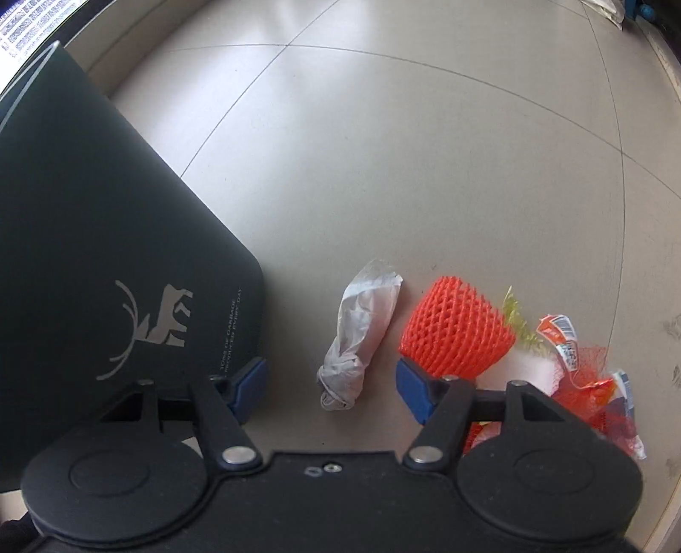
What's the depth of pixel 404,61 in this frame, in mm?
424 millimeters.
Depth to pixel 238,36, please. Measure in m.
0.536 meters.
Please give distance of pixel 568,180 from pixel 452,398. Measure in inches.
16.7 inches.
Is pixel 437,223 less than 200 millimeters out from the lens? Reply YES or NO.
NO.
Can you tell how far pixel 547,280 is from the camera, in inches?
12.3 inches.
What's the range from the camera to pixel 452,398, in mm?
83 millimeters.
